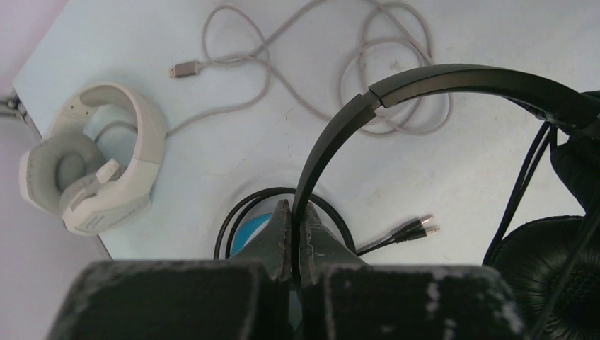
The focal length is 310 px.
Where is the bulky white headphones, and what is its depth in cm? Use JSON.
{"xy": [78, 185], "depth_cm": 36.7}
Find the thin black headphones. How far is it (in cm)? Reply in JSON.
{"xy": [565, 108], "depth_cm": 10.2}
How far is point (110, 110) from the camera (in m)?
0.466
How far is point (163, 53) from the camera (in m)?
0.430
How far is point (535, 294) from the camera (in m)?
0.133
